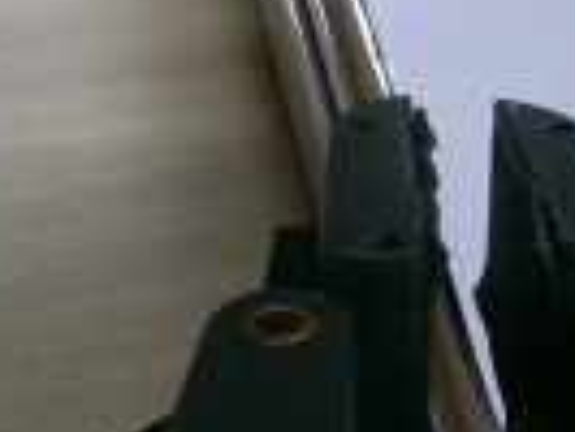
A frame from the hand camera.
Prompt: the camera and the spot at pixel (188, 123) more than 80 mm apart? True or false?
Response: true

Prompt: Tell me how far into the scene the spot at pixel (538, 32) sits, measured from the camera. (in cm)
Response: roughly 17.5 cm

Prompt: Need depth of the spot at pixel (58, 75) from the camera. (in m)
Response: roughly 0.130 m

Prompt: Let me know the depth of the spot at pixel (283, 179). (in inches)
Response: roughly 5.5 in

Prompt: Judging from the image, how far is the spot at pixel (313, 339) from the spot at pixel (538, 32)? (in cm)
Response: roughly 12.5 cm

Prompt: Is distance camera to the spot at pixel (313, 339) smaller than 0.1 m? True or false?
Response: true

